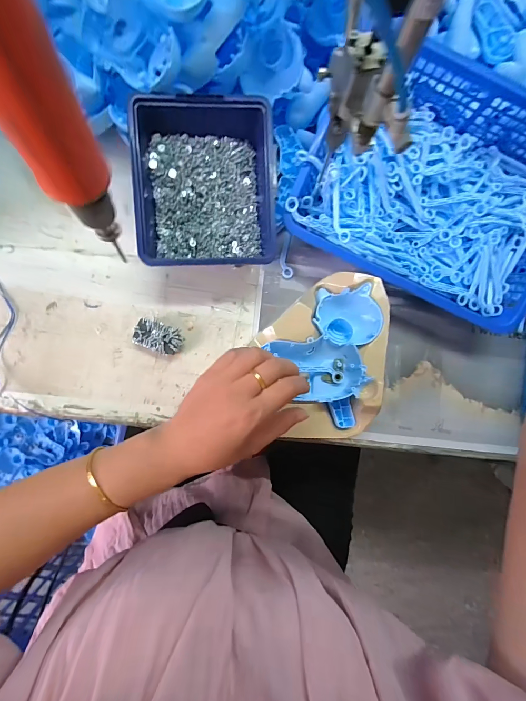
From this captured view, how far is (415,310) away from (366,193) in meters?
0.154

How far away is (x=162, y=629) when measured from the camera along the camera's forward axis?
0.165 meters

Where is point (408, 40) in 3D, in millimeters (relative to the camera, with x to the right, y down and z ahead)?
(61, -129, 142)

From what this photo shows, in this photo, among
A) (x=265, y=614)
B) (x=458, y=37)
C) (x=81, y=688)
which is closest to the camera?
(x=81, y=688)

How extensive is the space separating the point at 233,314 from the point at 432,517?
3.630ft

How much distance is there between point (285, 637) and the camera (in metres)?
0.177

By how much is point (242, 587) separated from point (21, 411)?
299mm

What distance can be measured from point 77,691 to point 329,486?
1.420ft

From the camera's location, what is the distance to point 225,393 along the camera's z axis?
25.0 cm

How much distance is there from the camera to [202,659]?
0.510 ft

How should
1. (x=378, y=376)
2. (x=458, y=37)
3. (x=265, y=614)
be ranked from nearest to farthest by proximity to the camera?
(x=265, y=614)
(x=378, y=376)
(x=458, y=37)

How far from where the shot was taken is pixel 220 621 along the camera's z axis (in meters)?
0.173

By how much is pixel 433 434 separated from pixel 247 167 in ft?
1.271

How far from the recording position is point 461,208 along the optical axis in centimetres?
37.5

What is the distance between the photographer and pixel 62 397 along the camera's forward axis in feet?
1.137

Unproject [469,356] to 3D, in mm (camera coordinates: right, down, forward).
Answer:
(265, 11, 405)

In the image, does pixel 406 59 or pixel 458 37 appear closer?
pixel 406 59

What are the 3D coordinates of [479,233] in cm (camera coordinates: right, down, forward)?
(24.9, -13.1, 37.5)

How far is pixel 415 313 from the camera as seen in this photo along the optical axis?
40.7cm

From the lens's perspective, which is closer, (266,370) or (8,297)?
(266,370)

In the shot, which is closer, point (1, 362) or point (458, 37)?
point (1, 362)

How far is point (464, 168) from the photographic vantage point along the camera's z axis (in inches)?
14.53

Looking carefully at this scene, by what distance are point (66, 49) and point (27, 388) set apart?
1.214 feet
